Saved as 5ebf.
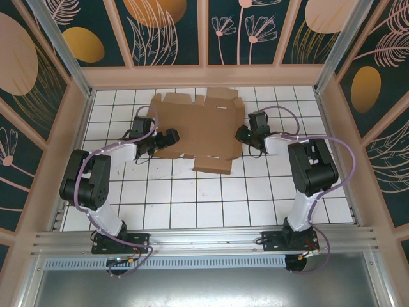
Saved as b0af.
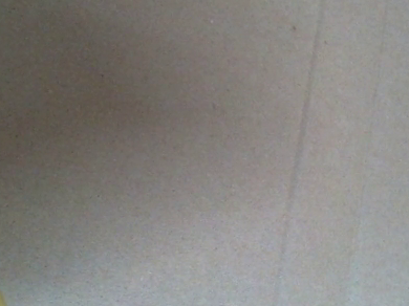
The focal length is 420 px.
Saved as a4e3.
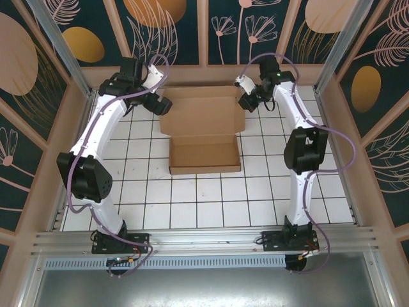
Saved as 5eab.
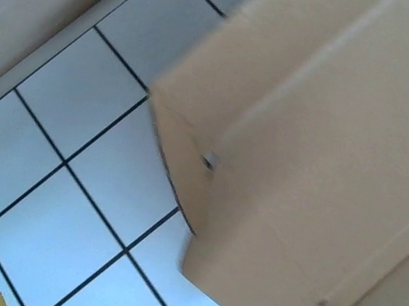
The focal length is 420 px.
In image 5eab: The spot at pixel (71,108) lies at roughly 39.3 cm from the camera.
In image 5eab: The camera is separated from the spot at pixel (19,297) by 35.3 cm.
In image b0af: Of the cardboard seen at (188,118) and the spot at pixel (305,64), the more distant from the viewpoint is the spot at pixel (305,64).
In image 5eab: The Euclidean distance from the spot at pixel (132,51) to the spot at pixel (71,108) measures 8.0 cm.
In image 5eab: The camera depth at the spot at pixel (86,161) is 37.6 cm.
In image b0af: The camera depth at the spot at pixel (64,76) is 12.8 cm.
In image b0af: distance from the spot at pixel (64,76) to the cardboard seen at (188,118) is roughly 4.6 cm
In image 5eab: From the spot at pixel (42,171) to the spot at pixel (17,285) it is 10.2 cm.
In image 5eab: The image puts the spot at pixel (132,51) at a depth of 39.8 cm.
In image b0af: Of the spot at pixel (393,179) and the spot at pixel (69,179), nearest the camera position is the spot at pixel (69,179).
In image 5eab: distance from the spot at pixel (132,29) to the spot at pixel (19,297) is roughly 26.4 cm
